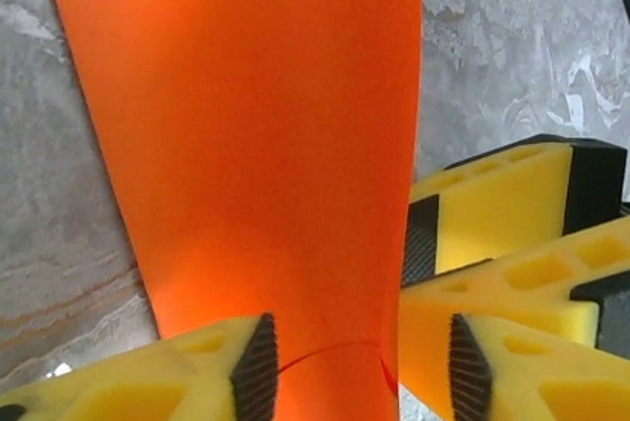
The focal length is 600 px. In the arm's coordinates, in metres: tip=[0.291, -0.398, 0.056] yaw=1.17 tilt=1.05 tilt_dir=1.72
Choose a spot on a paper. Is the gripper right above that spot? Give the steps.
Paper: pixel (257, 106)
Spot straight below the gripper: (228, 315)
Error right in the image ~ 0.003 m
Error up in the image ~ 0.038 m
Image right, in the arm's axes = (cos(yaw), sin(yaw)) = (cos(1.17), sin(1.17)) = (0.390, 0.921)
Image up, in the arm's axes = (-sin(yaw), cos(yaw)) = (-0.921, 0.390)
Move = error right * image right + error up * image up = 0.003 * (0.390, 0.921) + 0.038 * (-0.921, 0.390) = (-0.034, 0.018) m
New position = tip + move = (0.291, -0.398) + (-0.034, 0.018) = (0.257, -0.380) m
Length of the move = sqrt((-0.034)**2 + 0.018**2) = 0.038 m
Lined up (within 0.02 m)? 0.038 >= 0.02, so no
